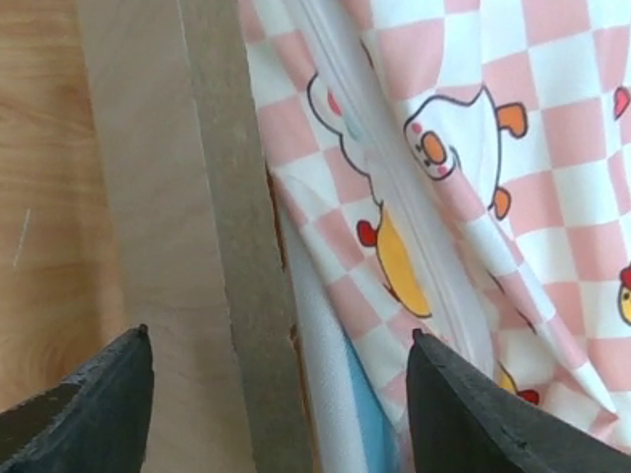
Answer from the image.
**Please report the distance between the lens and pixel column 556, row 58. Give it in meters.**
0.180

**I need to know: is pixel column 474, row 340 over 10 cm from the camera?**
Yes

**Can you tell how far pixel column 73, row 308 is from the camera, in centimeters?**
25.9

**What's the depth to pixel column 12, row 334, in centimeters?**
24.8

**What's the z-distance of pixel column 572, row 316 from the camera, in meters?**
0.185

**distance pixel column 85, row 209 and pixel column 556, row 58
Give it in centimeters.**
17.5

